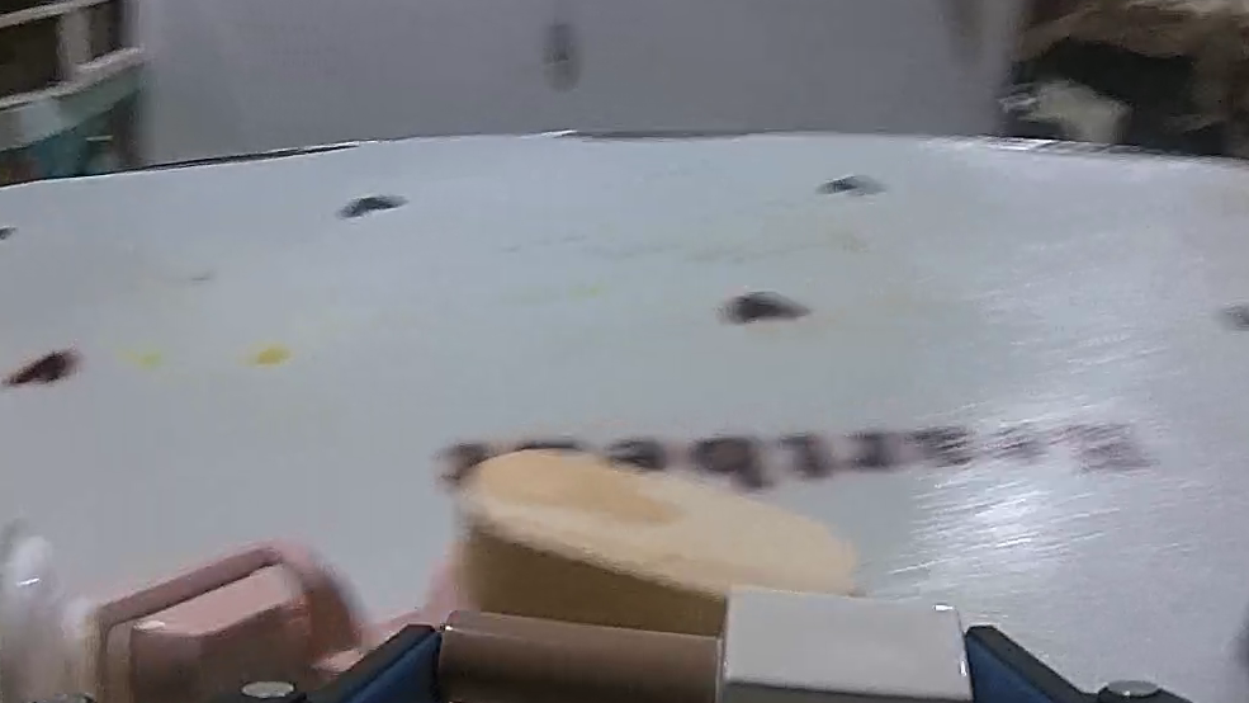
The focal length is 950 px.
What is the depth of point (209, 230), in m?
0.433
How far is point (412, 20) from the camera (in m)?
1.032
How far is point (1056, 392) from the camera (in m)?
0.323
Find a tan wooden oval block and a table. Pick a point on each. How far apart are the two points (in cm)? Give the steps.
Tan wooden oval block: at (642, 539), depth ≈ 19.5 cm
Table: at (577, 307), depth ≈ 36.2 cm
Offset across the image ≈ 7.7 cm
Depth offset = 36.2 - 19.5 = 16.7 cm
Total distance = √(offset across the image² + depth offset²) = √(7.7² + 16.7²) = 18.4 cm
